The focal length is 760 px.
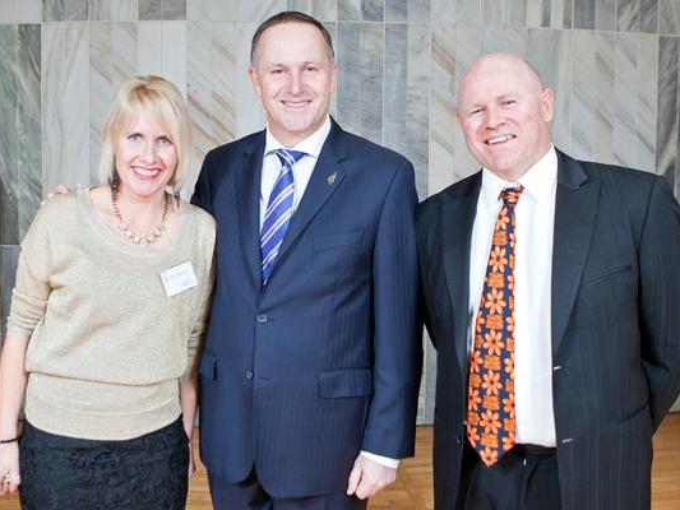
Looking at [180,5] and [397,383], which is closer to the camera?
[397,383]

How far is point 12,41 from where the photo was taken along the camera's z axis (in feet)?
15.3

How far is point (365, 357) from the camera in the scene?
1988mm

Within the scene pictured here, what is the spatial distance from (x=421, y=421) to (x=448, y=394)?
3100mm

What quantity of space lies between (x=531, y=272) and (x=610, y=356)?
259 millimetres

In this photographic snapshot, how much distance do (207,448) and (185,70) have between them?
3104 millimetres

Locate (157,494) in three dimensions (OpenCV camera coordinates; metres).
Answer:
(-0.45, 0.59, 1.86)

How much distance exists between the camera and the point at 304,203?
6.38 ft

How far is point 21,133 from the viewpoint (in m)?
4.69

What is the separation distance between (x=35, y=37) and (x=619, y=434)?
166 inches

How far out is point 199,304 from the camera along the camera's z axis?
1.98 meters

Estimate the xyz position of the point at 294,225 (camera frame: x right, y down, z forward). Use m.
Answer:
(-0.12, -0.08, 1.93)

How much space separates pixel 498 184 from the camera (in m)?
1.90

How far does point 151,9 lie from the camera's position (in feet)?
15.1

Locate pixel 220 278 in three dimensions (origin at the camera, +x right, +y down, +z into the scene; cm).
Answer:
(-32, 6, 200)

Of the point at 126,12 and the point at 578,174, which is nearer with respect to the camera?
the point at 578,174

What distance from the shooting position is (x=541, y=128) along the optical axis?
1874 mm

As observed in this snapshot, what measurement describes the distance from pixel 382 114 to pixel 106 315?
10.4ft

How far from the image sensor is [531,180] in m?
1.85

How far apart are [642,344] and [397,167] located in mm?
754

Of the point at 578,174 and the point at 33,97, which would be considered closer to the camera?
the point at 578,174
